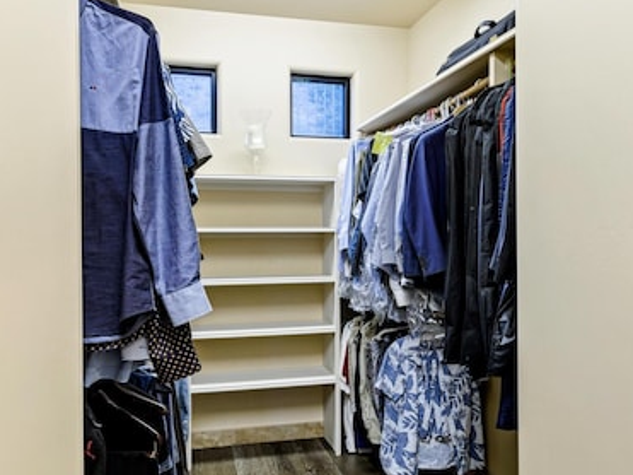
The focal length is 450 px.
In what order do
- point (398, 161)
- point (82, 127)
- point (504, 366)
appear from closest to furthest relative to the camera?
1. point (82, 127)
2. point (504, 366)
3. point (398, 161)

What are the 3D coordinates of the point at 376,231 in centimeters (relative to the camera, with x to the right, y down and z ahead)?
(26, -3, 213)

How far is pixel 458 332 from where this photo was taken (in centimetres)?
168

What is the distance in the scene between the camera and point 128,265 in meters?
1.10

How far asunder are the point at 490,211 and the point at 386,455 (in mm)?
1305

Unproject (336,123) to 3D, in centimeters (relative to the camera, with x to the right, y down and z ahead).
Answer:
(12, -78, 315)

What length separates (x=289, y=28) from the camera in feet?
9.58

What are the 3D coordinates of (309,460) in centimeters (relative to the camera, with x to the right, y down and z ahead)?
(-5, 125, 256)

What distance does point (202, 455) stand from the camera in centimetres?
257

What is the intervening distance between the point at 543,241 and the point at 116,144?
39.2 inches

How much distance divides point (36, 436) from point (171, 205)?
608 mm

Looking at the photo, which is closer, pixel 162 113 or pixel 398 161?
pixel 162 113

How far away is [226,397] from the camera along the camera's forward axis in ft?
9.26

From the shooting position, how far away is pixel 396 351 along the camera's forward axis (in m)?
2.19

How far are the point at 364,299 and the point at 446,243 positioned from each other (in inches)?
26.1

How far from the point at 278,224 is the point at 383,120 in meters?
0.91

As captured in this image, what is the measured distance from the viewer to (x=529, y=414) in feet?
3.04

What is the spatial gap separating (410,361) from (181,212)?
4.62 feet

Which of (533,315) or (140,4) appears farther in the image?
(140,4)

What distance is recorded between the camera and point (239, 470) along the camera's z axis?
7.91 ft

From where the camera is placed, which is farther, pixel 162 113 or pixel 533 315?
pixel 162 113

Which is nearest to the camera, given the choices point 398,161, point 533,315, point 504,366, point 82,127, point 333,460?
point 533,315

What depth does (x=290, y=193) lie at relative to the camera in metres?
2.97
